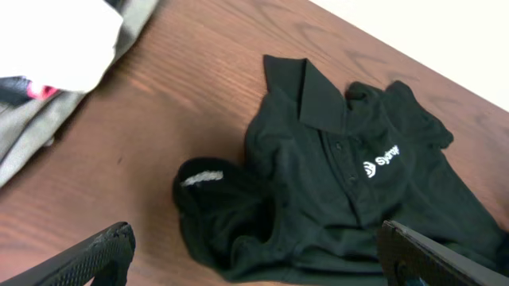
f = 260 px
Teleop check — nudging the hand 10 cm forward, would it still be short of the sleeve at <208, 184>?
yes

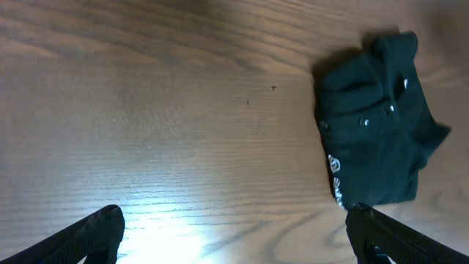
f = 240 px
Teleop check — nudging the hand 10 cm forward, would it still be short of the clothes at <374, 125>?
yes

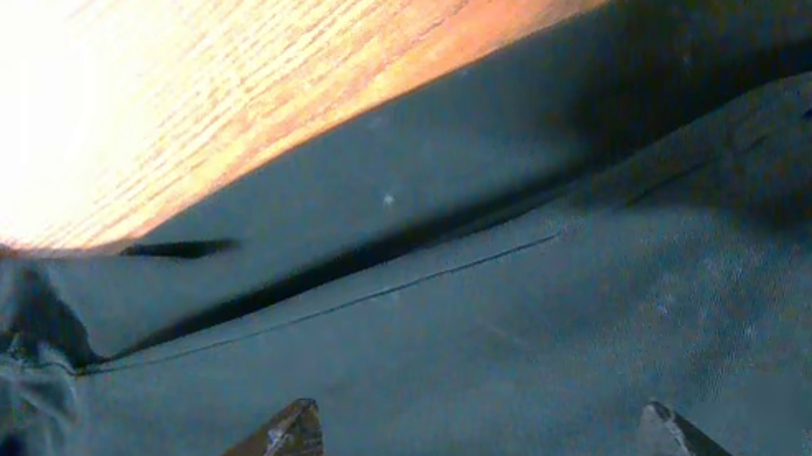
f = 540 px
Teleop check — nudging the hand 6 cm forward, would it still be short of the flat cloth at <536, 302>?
yes

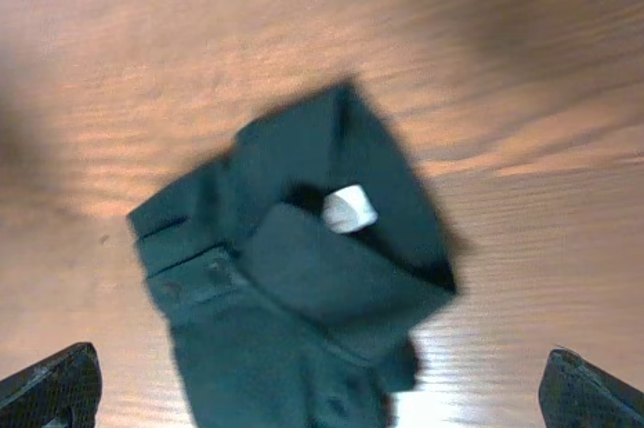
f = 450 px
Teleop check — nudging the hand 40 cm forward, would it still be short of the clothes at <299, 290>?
no

